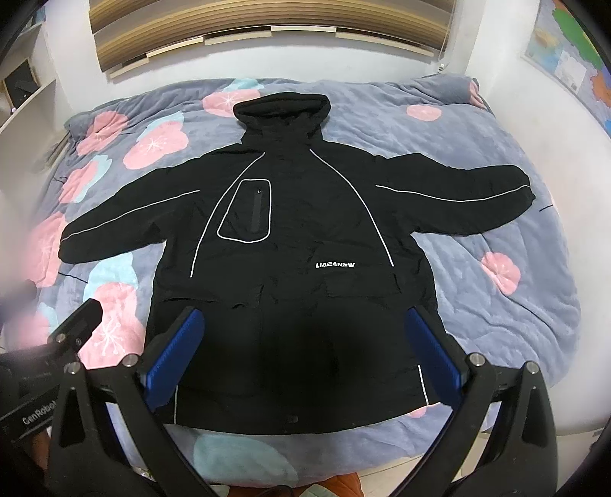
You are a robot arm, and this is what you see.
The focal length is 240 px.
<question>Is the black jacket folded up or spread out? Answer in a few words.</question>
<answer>Spread out flat</answer>
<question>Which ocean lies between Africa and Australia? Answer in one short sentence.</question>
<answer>The Indian Ocean lies between Africa and Australia.</answer>
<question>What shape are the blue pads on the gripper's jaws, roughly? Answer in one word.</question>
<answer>Rectangular</answer>
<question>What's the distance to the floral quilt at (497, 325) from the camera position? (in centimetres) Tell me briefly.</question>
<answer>The floral quilt at (497, 325) sits about 36.5 cm away.</answer>
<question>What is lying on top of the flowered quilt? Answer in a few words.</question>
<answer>A black jacket</answer>
